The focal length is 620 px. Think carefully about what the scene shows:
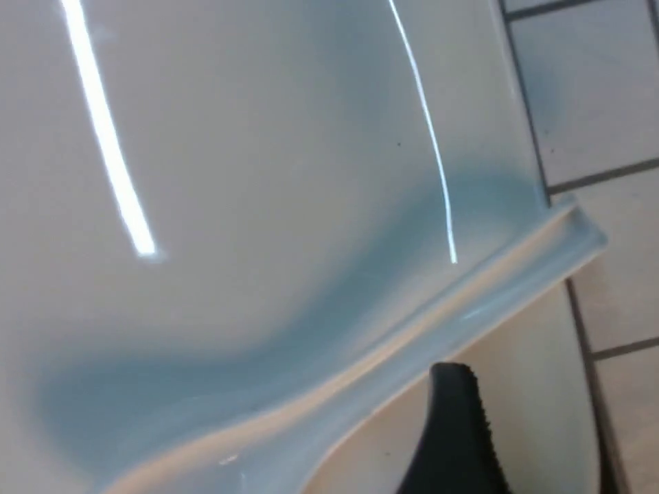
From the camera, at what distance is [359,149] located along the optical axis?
161 mm

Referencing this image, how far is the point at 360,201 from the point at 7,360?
10.3cm

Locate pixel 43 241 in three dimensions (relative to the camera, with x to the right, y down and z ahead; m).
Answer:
(-0.074, -0.001, 0.165)

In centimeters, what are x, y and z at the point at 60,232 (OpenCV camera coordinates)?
(-7.0, -0.4, 16.5)

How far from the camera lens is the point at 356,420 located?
0.573ft

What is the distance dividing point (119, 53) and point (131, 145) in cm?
2.2

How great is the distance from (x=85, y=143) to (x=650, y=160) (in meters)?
0.149

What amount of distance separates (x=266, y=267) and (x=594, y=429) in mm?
104

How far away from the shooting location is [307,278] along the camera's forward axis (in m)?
0.169

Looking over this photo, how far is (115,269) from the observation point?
0.167 meters

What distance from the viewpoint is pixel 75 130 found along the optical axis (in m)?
0.162

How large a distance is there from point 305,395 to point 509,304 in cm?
6.3

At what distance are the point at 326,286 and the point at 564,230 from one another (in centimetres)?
6.7

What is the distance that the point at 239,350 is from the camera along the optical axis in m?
0.172

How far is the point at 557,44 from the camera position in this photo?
16.0 cm

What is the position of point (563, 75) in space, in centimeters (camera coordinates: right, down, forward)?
(6.2, -4.5, 16.2)

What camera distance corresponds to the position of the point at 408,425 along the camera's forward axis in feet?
0.574

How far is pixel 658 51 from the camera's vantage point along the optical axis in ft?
0.530
